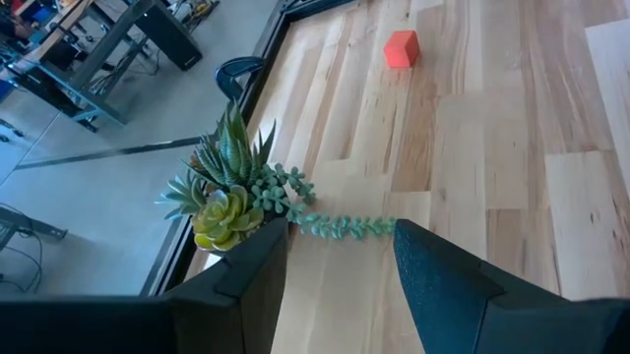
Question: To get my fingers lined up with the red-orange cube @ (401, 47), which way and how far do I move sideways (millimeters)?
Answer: 89 millimeters to the right.

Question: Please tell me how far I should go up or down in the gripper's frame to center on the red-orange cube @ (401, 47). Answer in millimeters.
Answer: 74 millimeters up.

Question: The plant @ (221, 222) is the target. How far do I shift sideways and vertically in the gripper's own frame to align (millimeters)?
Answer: 94 millimeters to the left; 76 millimeters down.

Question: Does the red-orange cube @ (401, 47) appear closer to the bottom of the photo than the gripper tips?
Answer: No.

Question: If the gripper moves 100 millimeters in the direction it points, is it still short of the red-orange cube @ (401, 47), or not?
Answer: Yes.

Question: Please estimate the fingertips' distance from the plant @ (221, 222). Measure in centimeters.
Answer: 19.6 centimeters.

